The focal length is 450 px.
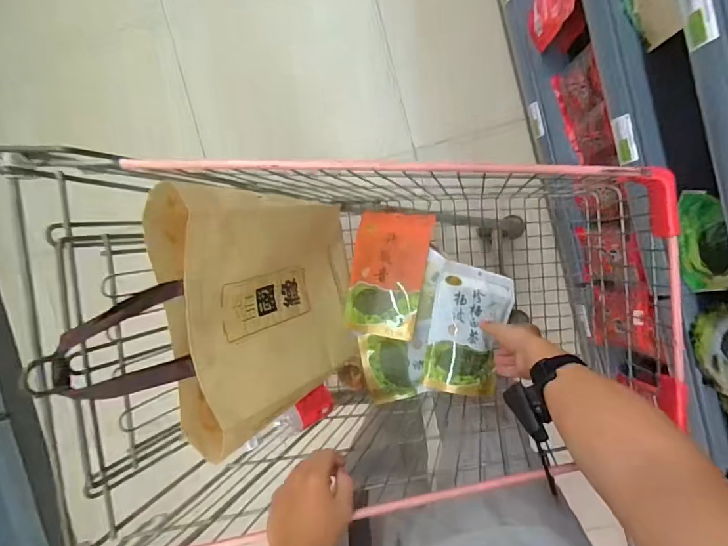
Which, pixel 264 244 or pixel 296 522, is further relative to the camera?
pixel 264 244

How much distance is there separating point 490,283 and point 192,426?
1.681 ft

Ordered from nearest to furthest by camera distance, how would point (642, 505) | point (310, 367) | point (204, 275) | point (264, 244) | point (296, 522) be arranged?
point (642, 505), point (296, 522), point (204, 275), point (264, 244), point (310, 367)

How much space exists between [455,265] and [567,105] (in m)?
0.510

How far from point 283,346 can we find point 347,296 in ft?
0.526

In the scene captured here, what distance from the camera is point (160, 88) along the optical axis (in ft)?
4.415

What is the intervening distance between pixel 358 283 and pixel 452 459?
0.592m

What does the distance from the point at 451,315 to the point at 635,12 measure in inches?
21.98

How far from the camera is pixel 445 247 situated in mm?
830

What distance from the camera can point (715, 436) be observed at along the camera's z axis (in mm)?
730

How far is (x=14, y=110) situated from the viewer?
1396 millimetres

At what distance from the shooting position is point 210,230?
22.75 inches

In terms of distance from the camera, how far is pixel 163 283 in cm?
58.3

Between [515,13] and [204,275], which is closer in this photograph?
[204,275]

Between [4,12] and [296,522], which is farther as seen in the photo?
[4,12]

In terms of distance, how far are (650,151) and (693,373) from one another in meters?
0.378

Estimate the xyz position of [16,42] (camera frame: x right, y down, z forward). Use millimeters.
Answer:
(-1011, -671, 1380)

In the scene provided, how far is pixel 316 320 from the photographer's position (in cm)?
77.3

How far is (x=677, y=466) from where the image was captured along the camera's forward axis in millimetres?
322

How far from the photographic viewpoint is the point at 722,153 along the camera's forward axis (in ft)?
1.723

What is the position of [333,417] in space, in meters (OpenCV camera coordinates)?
(-0.054, 0.257, 0.810)

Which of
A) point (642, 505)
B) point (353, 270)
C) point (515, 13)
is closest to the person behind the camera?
point (642, 505)

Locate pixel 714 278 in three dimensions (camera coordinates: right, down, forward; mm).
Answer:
(530, 9, 658)
